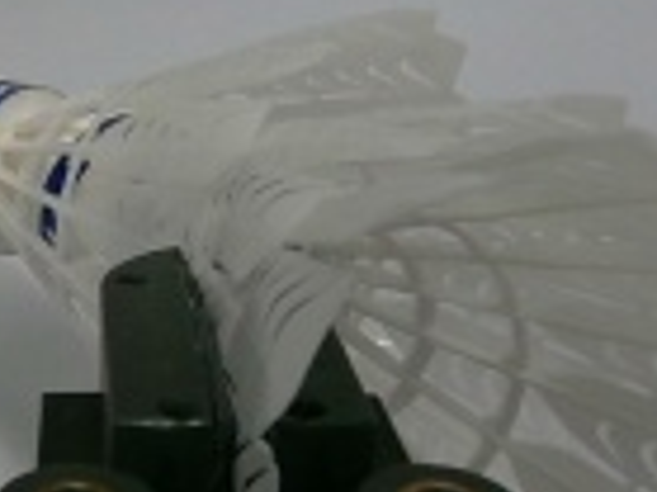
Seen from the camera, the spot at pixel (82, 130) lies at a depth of 15 cm.
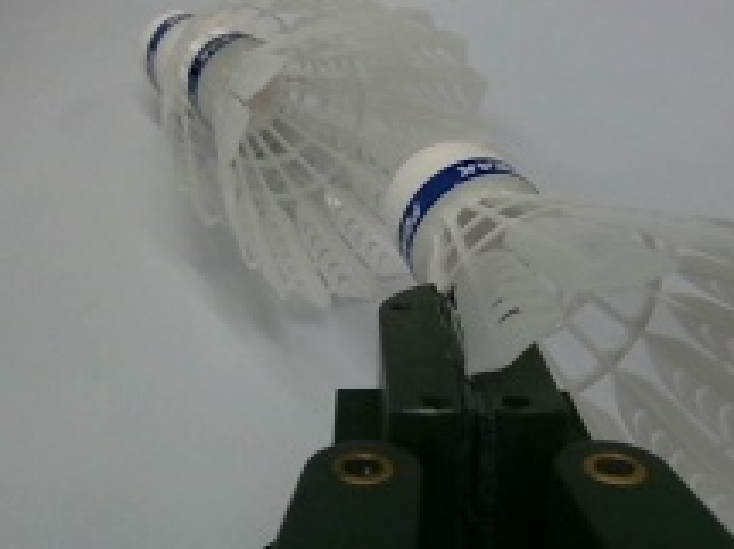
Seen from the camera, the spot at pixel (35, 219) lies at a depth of 20 cm.
